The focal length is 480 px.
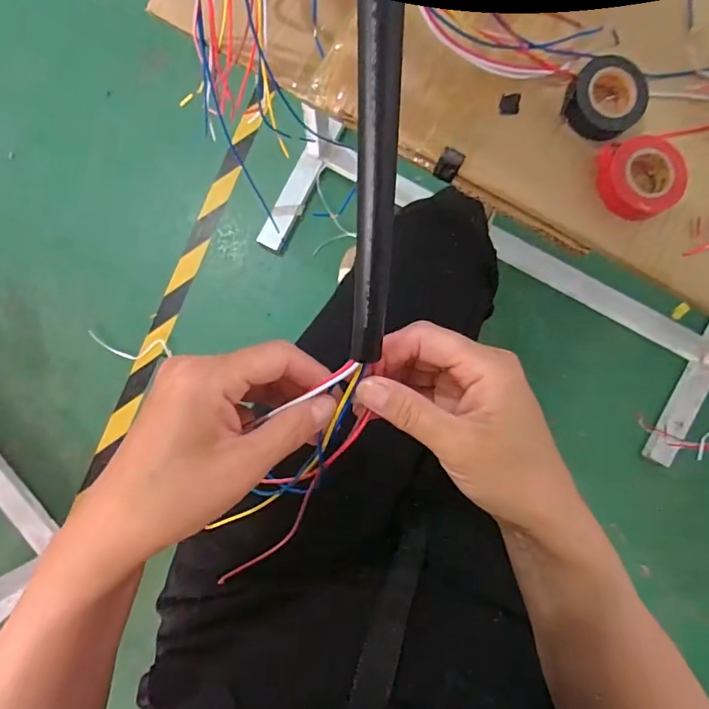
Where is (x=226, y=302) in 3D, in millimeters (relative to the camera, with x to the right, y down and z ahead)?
(-264, -108, 993)

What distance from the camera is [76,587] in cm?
21.3

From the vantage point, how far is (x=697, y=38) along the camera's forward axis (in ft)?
1.218

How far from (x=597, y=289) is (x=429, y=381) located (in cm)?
84.6

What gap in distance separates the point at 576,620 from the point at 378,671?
131 millimetres

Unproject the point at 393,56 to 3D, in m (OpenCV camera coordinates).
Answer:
(0.012, -0.093, 0.150)

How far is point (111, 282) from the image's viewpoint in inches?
38.86

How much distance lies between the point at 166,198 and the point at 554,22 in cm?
83.5

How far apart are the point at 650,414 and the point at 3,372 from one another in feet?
4.265

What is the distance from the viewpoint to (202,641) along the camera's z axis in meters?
0.352

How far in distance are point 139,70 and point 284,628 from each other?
1.050 metres

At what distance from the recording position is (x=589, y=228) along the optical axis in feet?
1.208

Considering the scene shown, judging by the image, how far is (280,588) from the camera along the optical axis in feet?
1.158

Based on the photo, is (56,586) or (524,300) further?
(524,300)

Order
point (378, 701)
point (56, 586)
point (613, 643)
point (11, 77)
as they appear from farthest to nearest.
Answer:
point (11, 77)
point (378, 701)
point (613, 643)
point (56, 586)

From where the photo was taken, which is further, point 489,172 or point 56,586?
point 489,172

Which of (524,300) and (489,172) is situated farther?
(524,300)

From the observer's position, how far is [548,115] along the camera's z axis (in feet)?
1.202

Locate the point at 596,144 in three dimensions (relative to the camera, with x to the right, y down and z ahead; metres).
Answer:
(0.184, -0.160, 0.365)

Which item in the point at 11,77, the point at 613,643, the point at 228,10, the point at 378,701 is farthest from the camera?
the point at 11,77

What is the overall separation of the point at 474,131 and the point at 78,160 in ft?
3.011

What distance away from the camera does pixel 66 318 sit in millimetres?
977

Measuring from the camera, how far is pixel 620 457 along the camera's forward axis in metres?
1.019
